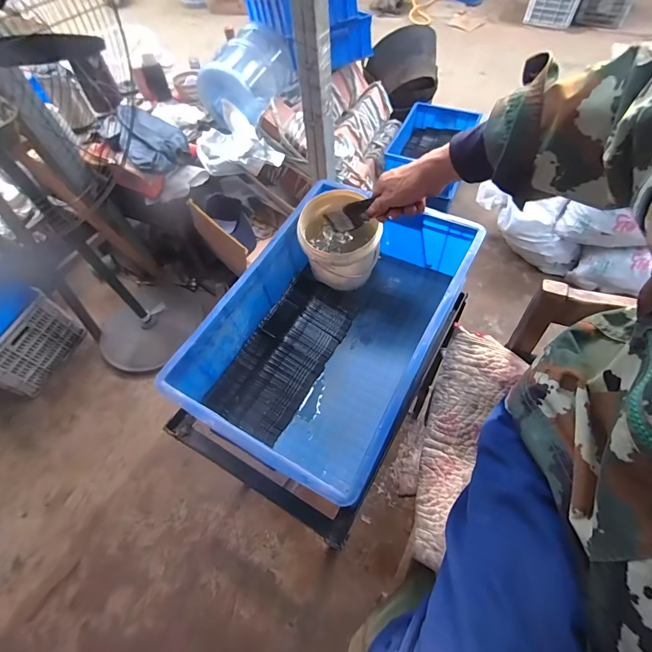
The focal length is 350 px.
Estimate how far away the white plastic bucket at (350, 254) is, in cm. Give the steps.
Opposite edges: (339, 189), (339, 291)
Real size ~ 20.3 cm
Size in the image = 291 - 189 = 102 px
Distance = focal length * real size / size in the image = 350 * 20.3 / 102 = 69.7 cm
